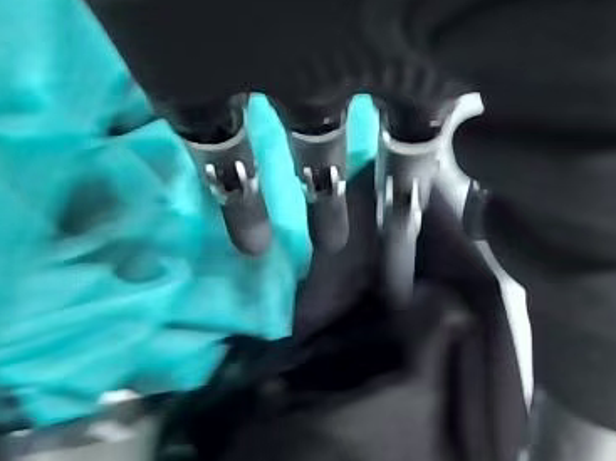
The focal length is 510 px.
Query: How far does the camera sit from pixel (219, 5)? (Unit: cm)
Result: About 7.4 centimetres
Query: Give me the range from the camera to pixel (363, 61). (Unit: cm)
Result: About 7.9 centimetres
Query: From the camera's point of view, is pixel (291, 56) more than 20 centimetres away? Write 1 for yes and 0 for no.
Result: 0
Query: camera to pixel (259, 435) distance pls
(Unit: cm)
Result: About 15.4 centimetres
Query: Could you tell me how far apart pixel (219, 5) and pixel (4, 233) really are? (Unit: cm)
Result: About 14.2 centimetres
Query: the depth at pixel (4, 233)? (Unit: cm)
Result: About 18.0 centimetres
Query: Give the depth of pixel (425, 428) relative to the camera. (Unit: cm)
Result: About 15.9 centimetres
